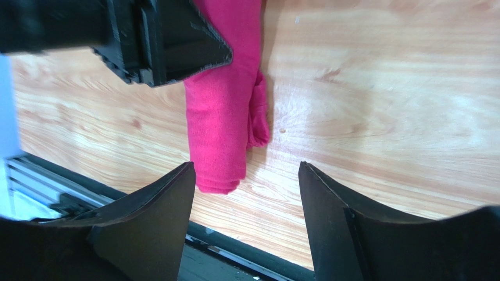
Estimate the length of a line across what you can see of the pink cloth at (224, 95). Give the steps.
Actual span ≈ 7.7 cm
Edge pixels: (186, 98), (265, 93)
Span in the image = sqrt((265 - 186)^2 + (98 - 93)^2) = 79 px
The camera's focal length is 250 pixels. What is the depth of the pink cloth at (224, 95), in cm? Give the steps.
Depth = focal length * actual span / span in the image = 250 * 7.7 / 79 = 24.4 cm
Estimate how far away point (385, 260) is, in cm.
5.7
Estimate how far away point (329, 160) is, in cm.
24.2
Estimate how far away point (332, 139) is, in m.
0.237
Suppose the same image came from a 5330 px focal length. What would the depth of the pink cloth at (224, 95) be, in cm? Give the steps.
Depth = focal length * actual span / span in the image = 5330 * 7.7 / 79 = 519.5 cm
